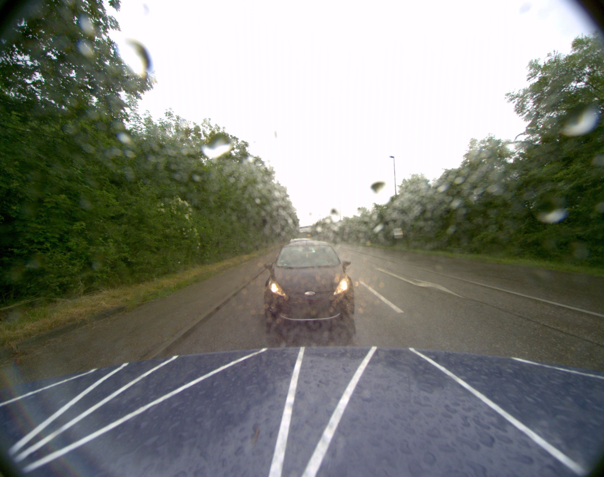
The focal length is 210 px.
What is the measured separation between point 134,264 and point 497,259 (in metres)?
16.4

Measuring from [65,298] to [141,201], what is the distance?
477 centimetres

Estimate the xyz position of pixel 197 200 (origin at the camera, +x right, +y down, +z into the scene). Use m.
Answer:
(-6.12, -2.36, 12.32)

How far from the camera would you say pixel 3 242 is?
183 inches

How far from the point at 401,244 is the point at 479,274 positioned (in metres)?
15.4

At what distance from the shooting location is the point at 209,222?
1193 centimetres

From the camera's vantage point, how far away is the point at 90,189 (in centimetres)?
686

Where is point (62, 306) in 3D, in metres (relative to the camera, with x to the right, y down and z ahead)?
(-5.34, 1.46, 4.70)

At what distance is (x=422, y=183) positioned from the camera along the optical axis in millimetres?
18878

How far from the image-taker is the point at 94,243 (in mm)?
5957

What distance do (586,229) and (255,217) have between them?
21455mm

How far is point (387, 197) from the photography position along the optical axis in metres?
29.8

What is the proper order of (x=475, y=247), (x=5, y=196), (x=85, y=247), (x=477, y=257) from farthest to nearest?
(x=475, y=247)
(x=477, y=257)
(x=85, y=247)
(x=5, y=196)

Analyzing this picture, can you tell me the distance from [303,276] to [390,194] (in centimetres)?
2936

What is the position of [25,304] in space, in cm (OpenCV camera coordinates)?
(-552, 127, 422)

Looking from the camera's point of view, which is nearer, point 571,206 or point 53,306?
point 53,306

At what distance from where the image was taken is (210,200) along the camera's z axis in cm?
1188

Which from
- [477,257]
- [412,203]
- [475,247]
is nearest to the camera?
[477,257]

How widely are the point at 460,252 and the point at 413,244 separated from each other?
5473mm

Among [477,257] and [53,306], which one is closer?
[53,306]

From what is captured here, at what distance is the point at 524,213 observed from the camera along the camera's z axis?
11147mm

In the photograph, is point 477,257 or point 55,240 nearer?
point 55,240

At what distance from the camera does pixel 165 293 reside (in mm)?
6602
